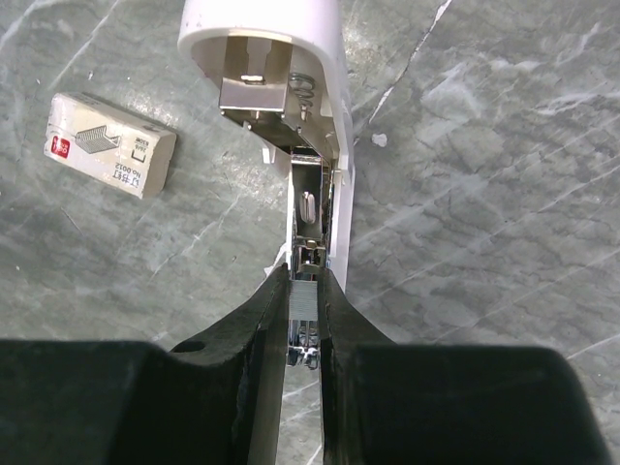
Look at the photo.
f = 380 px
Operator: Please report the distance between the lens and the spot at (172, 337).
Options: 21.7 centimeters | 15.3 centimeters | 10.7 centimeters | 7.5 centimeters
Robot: 21.7 centimeters
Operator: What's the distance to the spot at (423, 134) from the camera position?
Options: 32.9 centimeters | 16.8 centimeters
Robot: 16.8 centimeters
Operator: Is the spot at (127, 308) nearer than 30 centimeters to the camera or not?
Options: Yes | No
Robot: Yes
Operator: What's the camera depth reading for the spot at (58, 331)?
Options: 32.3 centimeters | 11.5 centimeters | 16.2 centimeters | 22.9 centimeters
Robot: 22.9 centimeters
